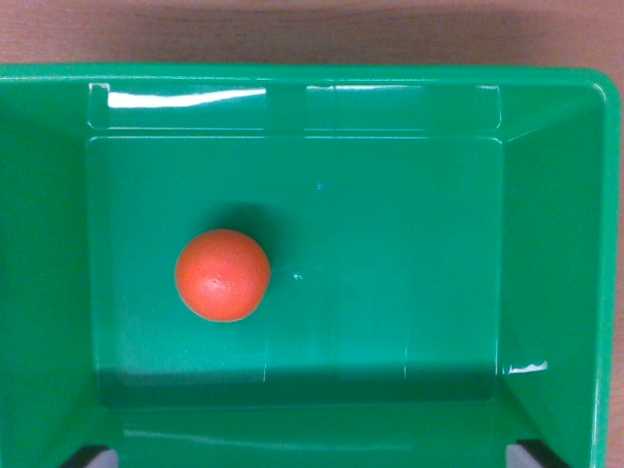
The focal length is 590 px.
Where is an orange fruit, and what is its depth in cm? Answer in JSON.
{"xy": [222, 275], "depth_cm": 43.8}
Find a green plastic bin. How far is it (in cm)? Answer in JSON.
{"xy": [546, 244], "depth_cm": 44.4}
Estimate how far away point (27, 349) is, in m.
0.42
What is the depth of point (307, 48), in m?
0.49
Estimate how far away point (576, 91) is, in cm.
37.0
